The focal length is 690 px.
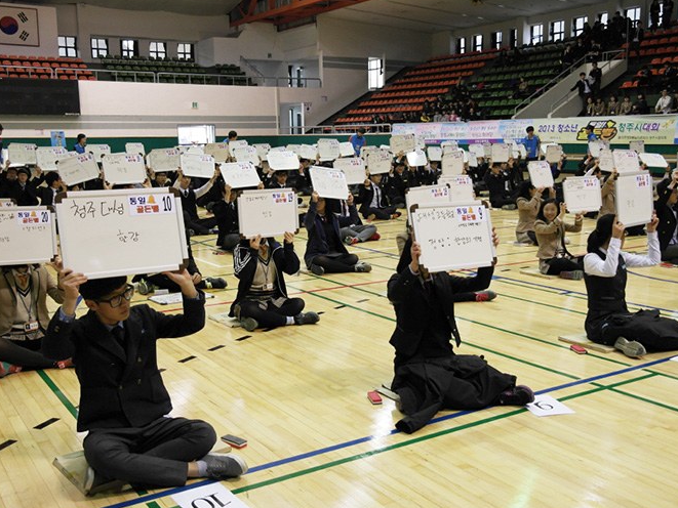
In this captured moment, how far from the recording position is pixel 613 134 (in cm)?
2214

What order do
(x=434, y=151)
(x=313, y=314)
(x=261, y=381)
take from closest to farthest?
(x=261, y=381) < (x=313, y=314) < (x=434, y=151)

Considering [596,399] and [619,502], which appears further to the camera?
[596,399]

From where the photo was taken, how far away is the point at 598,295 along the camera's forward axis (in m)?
6.64

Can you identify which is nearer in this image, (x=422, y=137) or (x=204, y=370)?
(x=204, y=370)

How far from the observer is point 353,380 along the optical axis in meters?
5.94

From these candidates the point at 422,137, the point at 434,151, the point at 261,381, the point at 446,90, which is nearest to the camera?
the point at 261,381

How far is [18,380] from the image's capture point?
612cm

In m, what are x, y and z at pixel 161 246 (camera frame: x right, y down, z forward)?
(-1.05, -0.05, 4.11)

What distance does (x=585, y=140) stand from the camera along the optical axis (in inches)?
913

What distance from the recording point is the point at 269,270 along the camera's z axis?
7904 mm

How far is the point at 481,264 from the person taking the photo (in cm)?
514

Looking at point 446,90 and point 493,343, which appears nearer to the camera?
point 493,343

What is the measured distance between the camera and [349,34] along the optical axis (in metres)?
39.0

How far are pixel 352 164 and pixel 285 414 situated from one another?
439 inches

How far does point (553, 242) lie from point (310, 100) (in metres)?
28.8

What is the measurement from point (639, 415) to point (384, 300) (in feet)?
14.3

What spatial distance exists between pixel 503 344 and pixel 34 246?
4490 mm

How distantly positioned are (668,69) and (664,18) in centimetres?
580

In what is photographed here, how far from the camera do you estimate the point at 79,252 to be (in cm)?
388

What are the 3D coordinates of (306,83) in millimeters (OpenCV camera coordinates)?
(-1815, -9469, 38414)

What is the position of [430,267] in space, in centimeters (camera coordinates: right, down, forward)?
(65, 10, 491)

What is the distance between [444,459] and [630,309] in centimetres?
461
